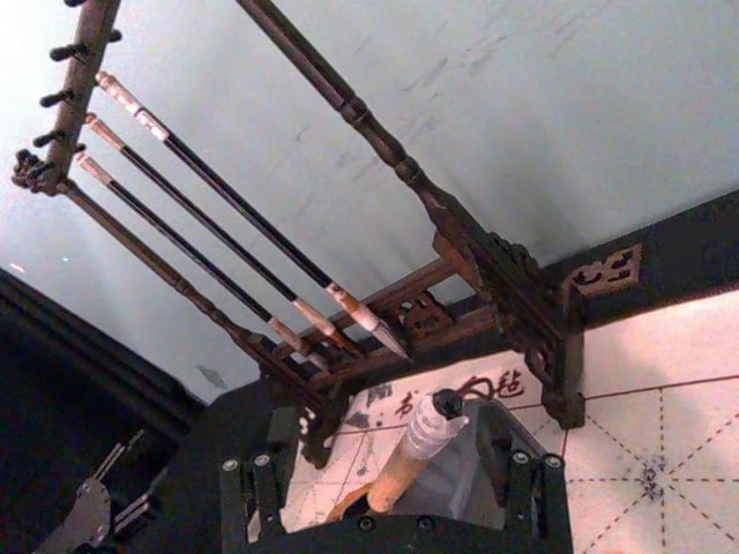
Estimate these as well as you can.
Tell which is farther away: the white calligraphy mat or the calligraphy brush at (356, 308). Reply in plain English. My answer is the calligraphy brush.
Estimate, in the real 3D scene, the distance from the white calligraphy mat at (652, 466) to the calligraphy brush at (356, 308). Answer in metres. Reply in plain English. 0.185 m or so.
